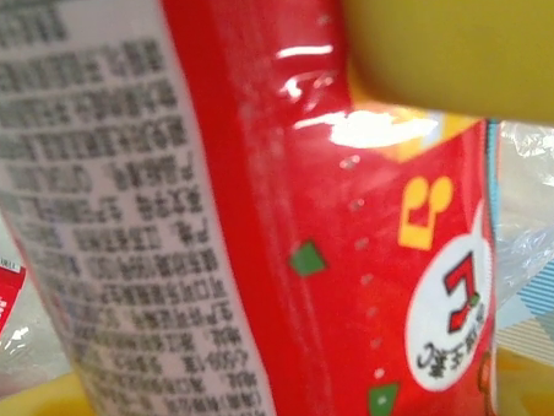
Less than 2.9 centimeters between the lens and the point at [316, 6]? No
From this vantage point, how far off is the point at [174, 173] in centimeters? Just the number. 4.6
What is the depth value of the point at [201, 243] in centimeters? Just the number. 4.7
